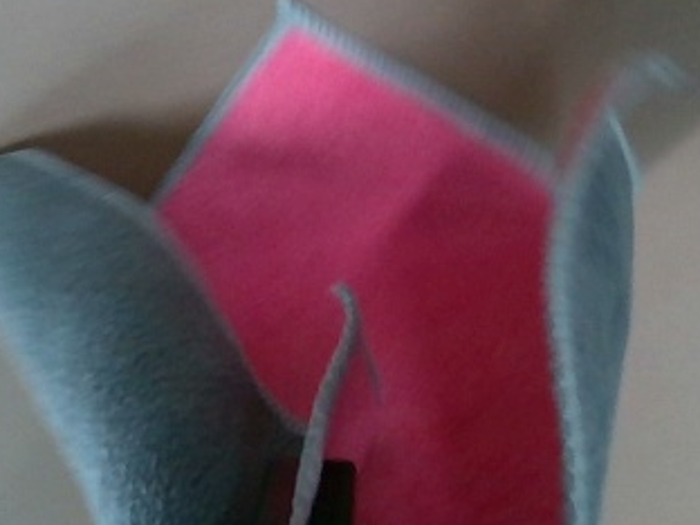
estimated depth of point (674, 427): 32.6cm.
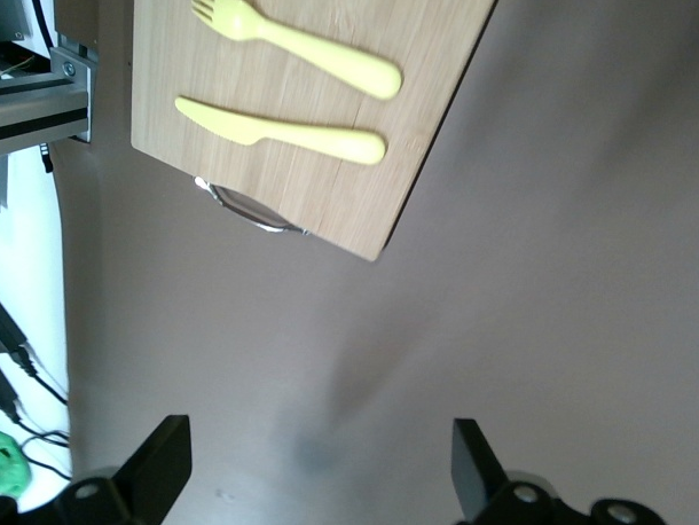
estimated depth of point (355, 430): 49.4cm.
